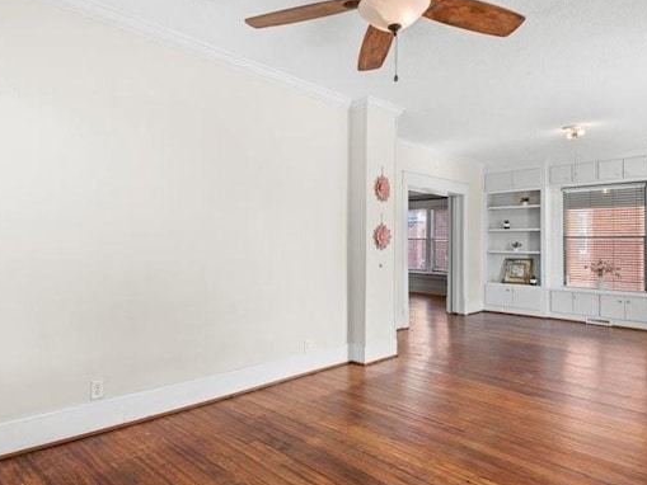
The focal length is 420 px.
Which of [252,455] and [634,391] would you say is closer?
[252,455]

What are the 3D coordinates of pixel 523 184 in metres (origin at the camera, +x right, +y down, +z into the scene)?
(3.72, -1.07, 7.80)

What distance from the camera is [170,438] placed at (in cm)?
275

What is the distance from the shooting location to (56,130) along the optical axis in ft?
8.86

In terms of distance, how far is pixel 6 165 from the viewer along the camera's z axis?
99.3 inches

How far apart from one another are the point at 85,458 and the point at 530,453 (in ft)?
8.84

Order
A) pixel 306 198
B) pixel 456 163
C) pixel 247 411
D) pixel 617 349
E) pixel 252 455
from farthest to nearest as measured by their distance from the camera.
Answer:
pixel 456 163
pixel 617 349
pixel 306 198
pixel 247 411
pixel 252 455

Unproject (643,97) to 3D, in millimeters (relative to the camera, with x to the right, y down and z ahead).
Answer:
(3240, -1469, 4241)

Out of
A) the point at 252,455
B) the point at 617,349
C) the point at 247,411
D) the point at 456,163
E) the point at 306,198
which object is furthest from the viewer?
the point at 456,163

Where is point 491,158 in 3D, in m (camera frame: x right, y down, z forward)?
(2.93, -1.47, 7.32)

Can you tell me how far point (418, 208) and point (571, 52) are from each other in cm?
746

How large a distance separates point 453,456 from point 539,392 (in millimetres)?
1557

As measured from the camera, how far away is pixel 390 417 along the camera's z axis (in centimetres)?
310

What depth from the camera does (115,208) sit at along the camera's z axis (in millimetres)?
2940

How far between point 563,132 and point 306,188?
3.72 metres

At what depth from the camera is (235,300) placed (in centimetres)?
360

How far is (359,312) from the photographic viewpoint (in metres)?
4.50

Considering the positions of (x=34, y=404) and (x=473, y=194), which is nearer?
(x=34, y=404)

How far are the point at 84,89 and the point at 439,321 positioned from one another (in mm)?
5958

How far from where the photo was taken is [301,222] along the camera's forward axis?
4139mm

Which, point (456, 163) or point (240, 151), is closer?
point (240, 151)

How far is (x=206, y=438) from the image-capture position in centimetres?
276

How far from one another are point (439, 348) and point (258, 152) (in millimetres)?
3259
